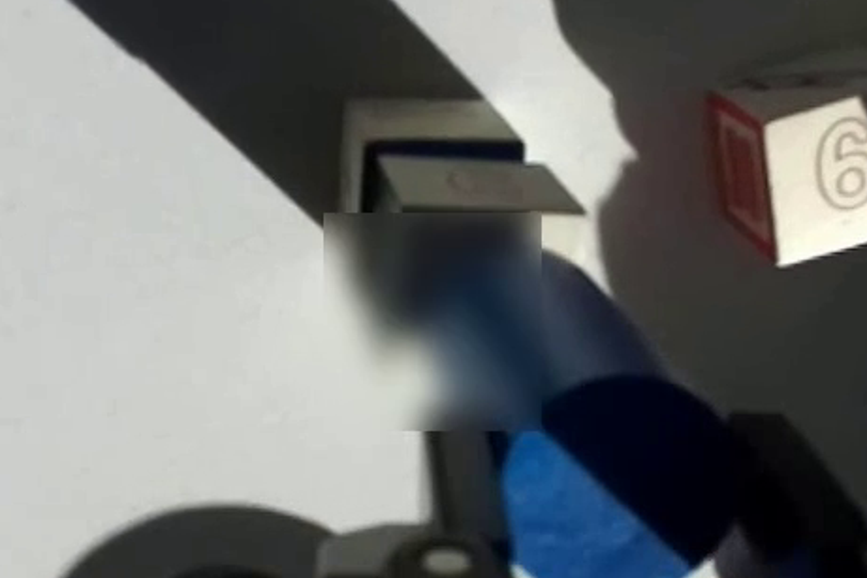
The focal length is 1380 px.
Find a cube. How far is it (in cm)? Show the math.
Pixel: (815, 121)
Edge pixels: (801, 59), (846, 249)
Size in the image = √((846 - 801)² + (249 - 59)²) = 195 px
Physical size ≈ 3.8 cm
Depth = focal length · physical size / size in the image = 1380 · 3.8 / 195 = 26.9 cm
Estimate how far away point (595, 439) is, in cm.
16.1
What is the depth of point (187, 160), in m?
0.265
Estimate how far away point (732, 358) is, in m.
0.298
